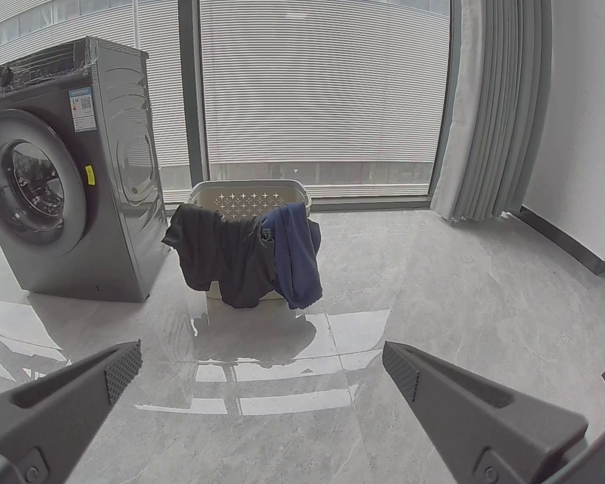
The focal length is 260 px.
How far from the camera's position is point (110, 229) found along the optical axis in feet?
2.072

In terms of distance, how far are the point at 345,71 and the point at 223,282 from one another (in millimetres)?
1209

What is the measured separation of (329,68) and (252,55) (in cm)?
40.5

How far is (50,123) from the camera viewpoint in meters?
0.439

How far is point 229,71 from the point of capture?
111.3 cm

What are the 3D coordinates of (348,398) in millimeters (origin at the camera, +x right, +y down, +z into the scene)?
(125, 392, 627)

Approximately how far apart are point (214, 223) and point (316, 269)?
31.8 cm

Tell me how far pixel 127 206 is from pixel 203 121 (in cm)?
74.1

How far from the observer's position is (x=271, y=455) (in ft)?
1.616

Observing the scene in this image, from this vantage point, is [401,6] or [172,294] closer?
[172,294]

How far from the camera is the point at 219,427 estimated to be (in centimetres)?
52.7

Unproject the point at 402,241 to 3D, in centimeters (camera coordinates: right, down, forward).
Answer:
(49.1, 0.4, 130.0)

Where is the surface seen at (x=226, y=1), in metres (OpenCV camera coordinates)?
(-0.318, -1.146, 0.920)

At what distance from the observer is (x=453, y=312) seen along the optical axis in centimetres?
90.2

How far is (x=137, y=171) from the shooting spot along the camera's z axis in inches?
28.46

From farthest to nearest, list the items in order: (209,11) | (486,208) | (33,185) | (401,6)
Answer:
(486,208) → (401,6) → (209,11) → (33,185)

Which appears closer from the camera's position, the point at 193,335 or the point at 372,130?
the point at 193,335

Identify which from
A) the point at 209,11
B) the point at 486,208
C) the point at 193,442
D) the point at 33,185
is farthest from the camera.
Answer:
the point at 486,208

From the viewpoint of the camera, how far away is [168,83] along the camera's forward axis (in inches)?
41.23

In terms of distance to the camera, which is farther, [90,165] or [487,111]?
[487,111]

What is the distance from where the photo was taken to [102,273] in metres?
0.707

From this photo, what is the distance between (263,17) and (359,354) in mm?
1462

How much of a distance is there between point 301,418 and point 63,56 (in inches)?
40.69
